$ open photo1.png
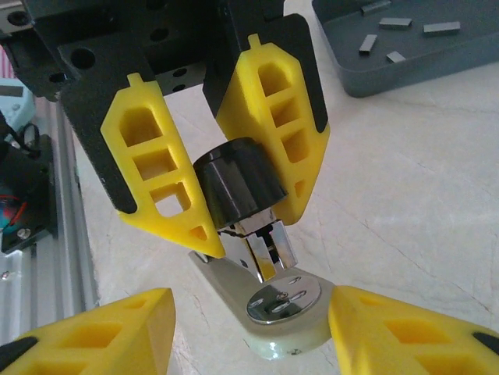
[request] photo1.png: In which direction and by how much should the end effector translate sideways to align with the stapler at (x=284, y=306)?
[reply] 1.1 centimetres right
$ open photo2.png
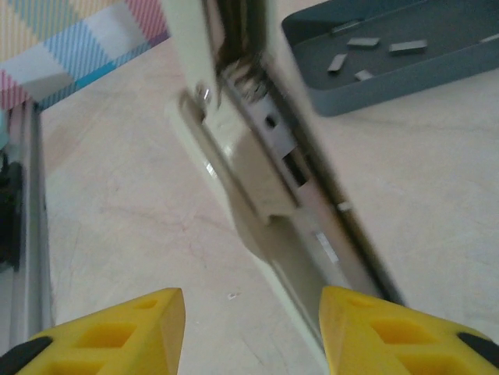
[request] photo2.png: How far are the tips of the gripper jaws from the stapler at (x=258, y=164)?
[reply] Around 4.2 centimetres
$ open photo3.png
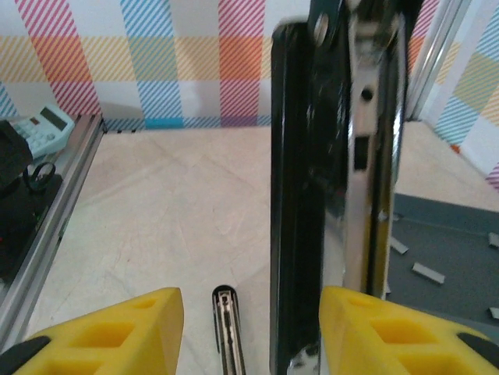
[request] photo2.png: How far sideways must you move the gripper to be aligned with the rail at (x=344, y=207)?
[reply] 3.0 centimetres right
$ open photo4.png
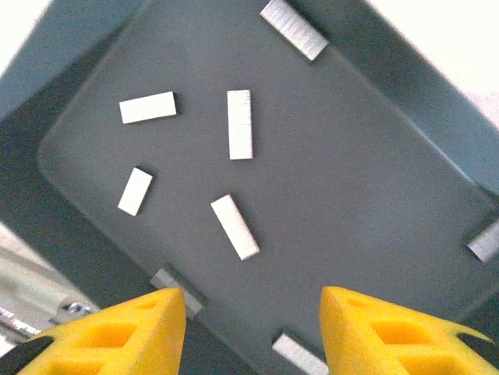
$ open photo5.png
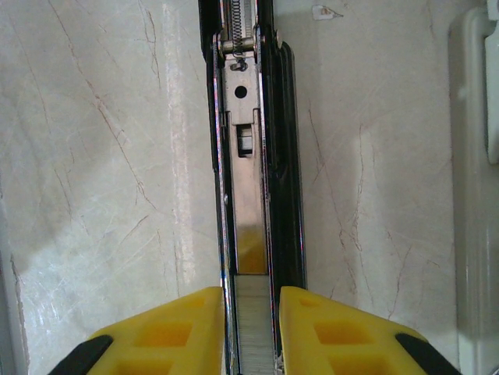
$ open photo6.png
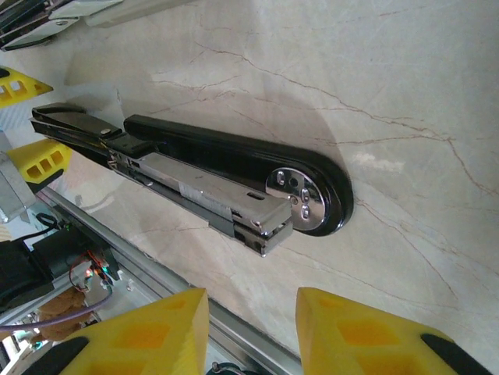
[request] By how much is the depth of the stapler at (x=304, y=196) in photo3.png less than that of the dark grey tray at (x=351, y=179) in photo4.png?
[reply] 6.7 centimetres
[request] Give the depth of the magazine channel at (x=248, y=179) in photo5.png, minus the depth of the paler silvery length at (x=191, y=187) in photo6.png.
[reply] -2.8 centimetres
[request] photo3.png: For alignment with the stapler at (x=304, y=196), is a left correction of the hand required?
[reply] No
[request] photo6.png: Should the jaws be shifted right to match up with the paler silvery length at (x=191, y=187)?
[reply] No
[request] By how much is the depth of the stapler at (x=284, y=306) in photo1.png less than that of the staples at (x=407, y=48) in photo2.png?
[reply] 25.0 centimetres
